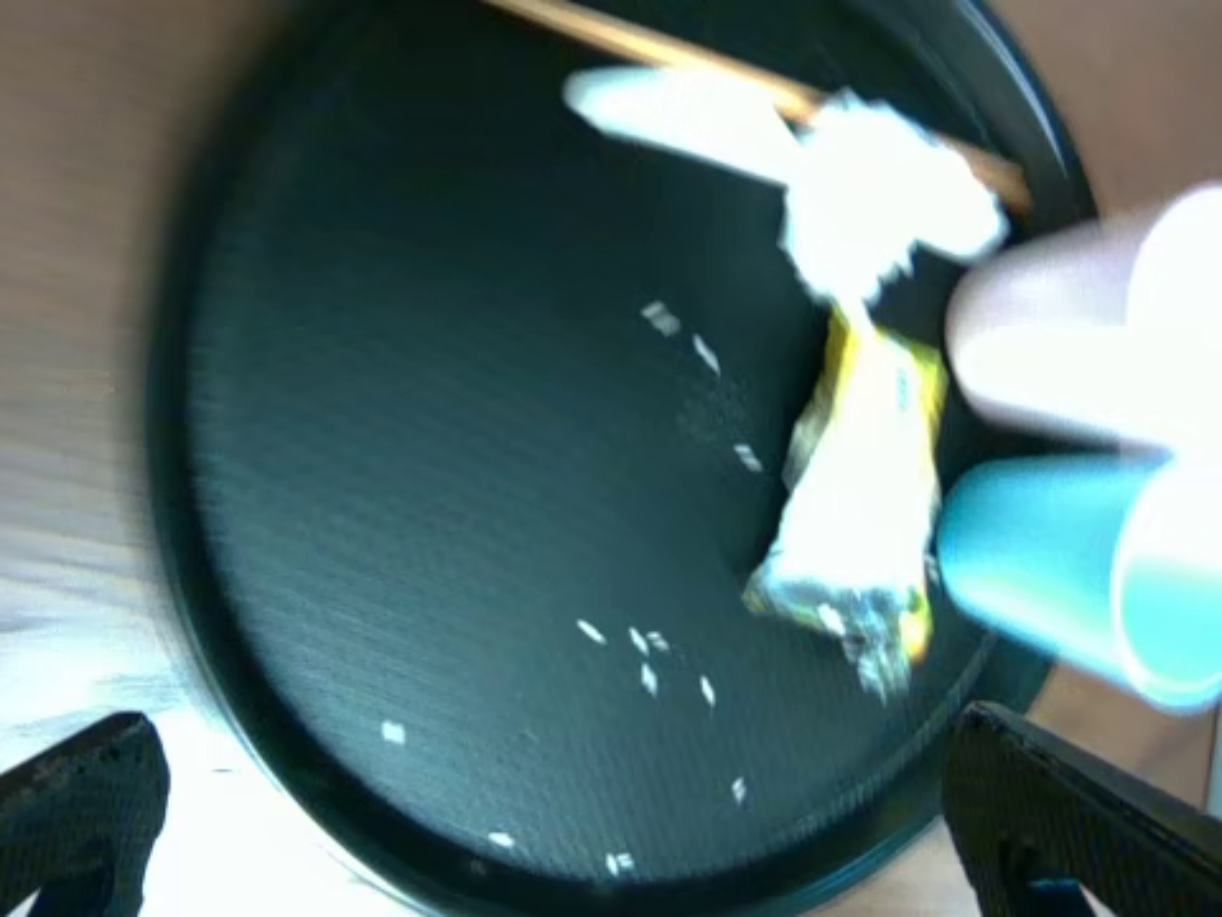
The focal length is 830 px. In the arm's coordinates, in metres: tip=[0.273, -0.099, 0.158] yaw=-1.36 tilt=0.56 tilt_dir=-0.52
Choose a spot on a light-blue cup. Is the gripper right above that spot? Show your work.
Light-blue cup: pixel (1106, 551)
Going straight down, the gripper lands at: (342, 545)
Error right in the image ≈ 0.219 m
Error up in the image ≈ -0.001 m
Image right, in the arm's axes = (cos(yaw), sin(yaw)) = (cos(-1.36), sin(-1.36)) = (0.209, -0.978)
Image up, in the arm's axes = (-sin(yaw), cos(yaw)) = (0.978, 0.209)
Move = error right × image right + error up × image up = 0.219 × (0.209, -0.978) + (-0.001) × (0.978, 0.209) = (0.045, -0.214) m
Goal = tip + move = (0.273, -0.099) + (0.045, -0.214) = (0.318, -0.313) m
Distance to move = √(0.045² + (-0.214)²) = 0.219 m
Lined up (within 0.02 m)? 0.219 ≥ 0.02, so no
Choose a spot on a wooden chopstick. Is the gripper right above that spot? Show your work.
Wooden chopstick: pixel (795, 100)
Going straight down, the gripper lands at: (342, 545)
Error right in the image ≈ 0.150 m
Error up in the image ≈ 0.149 m
Image right, in the arm's axes = (cos(yaw), sin(yaw)) = (cos(-1.36), sin(-1.36)) = (0.209, -0.978)
Image up, in the arm's axes = (-sin(yaw), cos(yaw)) = (0.978, 0.209)
Move = error right × image right + error up × image up = 0.150 × (0.209, -0.978) + 0.149 × (0.978, 0.209) = (0.177, -0.116) m
Goal = tip + move = (0.273, -0.099) + (0.177, -0.116) = (0.450, -0.215) m
Distance to move = √(0.177² + (-0.116)²) = 0.212 m
Lined up (within 0.02 m)? 0.212 ≥ 0.02, so no
